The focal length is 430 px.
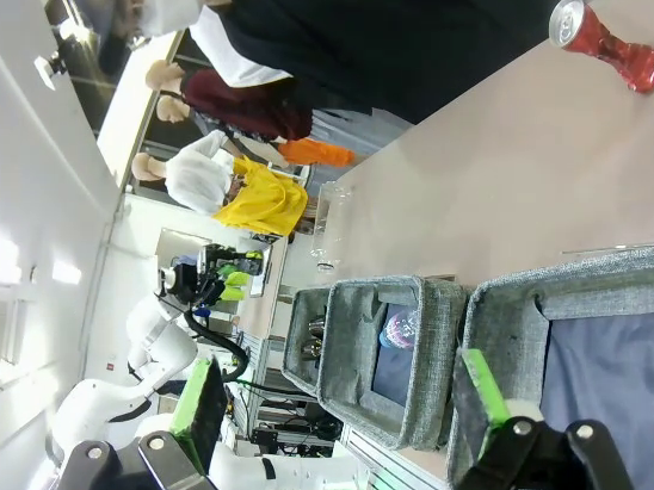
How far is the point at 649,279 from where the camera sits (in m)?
0.293

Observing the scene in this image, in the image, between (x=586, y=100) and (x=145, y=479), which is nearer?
(x=145, y=479)

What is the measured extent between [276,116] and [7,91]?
5.697ft

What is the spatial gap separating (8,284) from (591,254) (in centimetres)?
327.9

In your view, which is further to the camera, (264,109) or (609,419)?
(264,109)

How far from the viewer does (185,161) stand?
2.440 metres

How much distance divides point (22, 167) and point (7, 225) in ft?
1.365

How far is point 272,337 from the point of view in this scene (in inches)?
100.28

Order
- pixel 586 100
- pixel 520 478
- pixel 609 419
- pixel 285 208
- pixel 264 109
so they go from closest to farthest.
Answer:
pixel 520 478, pixel 609 419, pixel 586 100, pixel 264 109, pixel 285 208

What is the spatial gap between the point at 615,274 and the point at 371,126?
76.15 inches

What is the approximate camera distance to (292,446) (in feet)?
7.156

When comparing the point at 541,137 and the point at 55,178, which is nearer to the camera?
the point at 541,137

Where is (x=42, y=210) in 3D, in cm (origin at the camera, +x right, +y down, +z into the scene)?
(-224.0, -27.7, 290.5)

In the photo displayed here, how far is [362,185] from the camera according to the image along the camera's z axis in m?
1.052

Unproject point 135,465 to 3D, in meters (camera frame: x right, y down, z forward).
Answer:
(-0.050, 0.057, 0.095)

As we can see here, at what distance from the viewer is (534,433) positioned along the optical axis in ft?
0.315

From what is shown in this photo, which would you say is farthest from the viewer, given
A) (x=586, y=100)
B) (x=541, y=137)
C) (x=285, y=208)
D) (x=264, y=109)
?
(x=285, y=208)

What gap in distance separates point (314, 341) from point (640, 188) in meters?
0.828

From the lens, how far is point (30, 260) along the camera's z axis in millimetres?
2803

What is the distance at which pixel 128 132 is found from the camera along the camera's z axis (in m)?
4.643

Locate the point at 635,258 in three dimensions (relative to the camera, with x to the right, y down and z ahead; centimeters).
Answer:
(21.3, 0.9, 24.8)

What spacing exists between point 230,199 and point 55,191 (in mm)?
1700

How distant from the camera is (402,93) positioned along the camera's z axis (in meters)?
0.776
